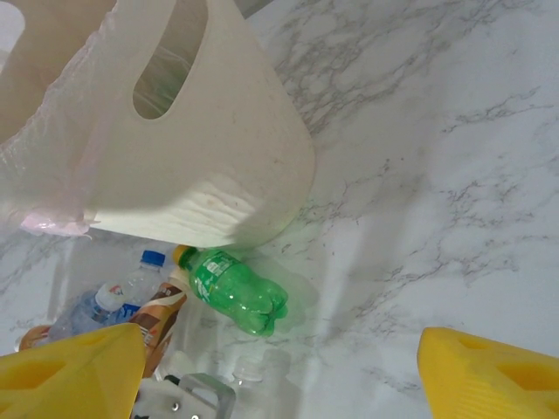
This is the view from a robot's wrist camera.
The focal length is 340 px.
Q1. How much do the fingers need to go left or right to get in line with the orange cap at (179,252)? In cm, please.
A1. left by 12.9 cm

Q2. What's the left-right and up-down distance between where the gripper is pointing and the bin at (227,148)? In cm, please.
A2. left by 4.2 cm; up by 0.6 cm

Q3. find the forward offset of the bin at (227,148) from the fingertips along the approach axis
In cm, please.
A3. 19.0 cm

Q4. Give me the range from the camera to the orange cap at (179,252). In cm, please.
A4. 42.9 cm

